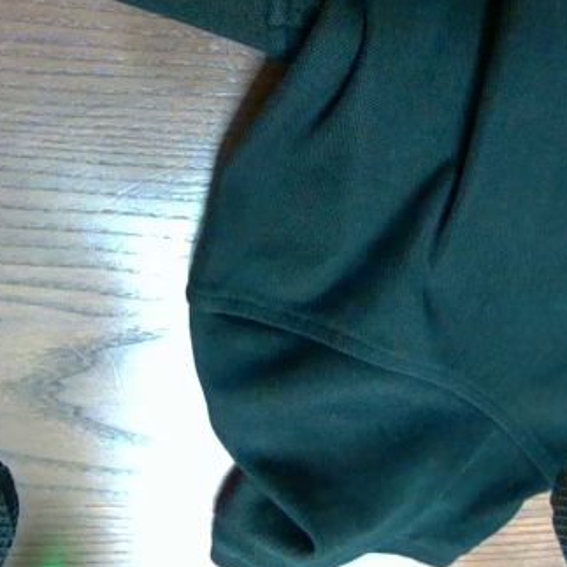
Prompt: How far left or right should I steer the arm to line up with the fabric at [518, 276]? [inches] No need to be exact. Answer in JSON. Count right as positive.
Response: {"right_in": 4}

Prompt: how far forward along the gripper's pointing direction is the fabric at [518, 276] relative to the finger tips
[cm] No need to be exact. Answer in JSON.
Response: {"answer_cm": 13}

